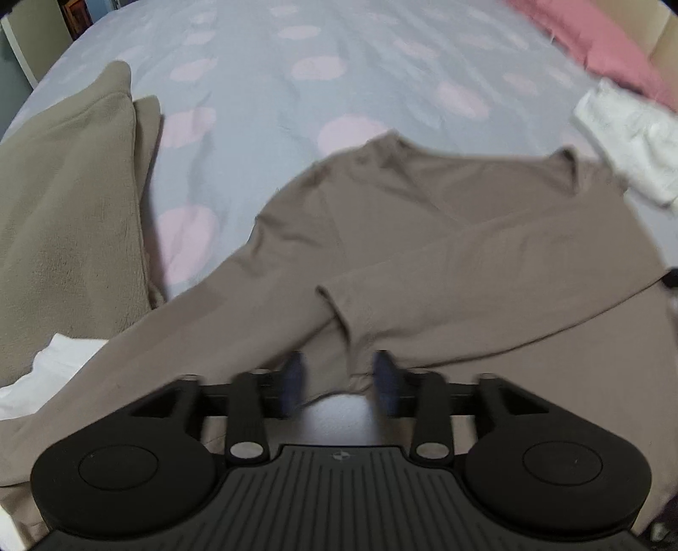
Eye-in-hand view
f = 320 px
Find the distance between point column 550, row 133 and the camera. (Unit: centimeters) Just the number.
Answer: 32.8
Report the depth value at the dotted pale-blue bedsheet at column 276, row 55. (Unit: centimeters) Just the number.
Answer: 35.0
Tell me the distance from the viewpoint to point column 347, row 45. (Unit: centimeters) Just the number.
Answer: 37.1
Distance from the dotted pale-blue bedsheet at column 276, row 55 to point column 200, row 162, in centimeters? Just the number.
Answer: 22.4
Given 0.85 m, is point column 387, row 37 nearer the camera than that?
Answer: yes
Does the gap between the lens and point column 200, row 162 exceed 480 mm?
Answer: no
